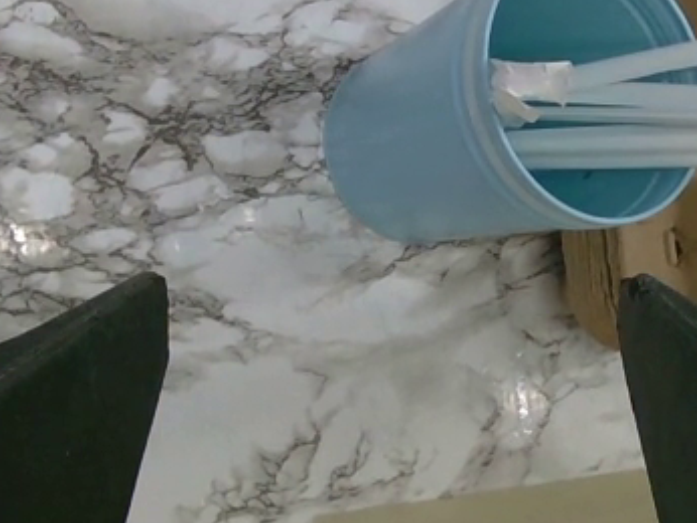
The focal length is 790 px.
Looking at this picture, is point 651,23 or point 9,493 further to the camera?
point 651,23

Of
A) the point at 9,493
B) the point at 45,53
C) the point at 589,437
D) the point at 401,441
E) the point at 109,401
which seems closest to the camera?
the point at 9,493

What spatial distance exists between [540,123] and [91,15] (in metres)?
0.210

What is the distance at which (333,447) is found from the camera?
402 mm

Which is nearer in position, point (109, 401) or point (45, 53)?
point (109, 401)

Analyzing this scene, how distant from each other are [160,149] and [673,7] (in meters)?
0.235

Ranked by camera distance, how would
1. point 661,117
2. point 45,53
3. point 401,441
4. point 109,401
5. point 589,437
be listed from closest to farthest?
1. point 109,401
2. point 661,117
3. point 45,53
4. point 401,441
5. point 589,437

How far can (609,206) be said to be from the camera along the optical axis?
30.3 cm

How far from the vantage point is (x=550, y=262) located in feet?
1.485

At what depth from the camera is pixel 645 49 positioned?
1.034 ft

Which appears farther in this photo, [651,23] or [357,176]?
[357,176]

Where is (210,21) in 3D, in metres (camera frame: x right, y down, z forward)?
(-0.067, -0.117, 0.383)

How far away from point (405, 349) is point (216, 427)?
0.337ft

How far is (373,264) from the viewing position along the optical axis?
1.351 feet

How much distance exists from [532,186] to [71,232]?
0.681 ft

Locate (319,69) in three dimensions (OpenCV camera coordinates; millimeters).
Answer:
(-15, -99, 403)

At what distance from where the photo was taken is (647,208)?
286mm

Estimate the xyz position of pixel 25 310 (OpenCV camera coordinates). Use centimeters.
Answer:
(-13.7, 2.0, 35.3)

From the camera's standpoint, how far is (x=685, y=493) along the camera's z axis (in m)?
0.111

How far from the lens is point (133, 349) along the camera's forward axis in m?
0.137

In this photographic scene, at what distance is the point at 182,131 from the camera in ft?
1.238

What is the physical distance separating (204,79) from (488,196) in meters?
0.164
